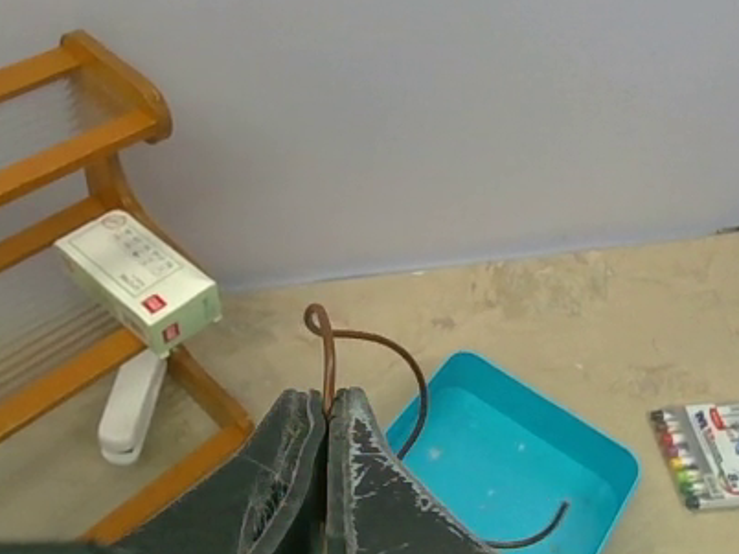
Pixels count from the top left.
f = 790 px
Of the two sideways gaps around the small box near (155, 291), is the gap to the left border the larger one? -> no
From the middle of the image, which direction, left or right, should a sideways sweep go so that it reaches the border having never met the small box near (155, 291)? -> right
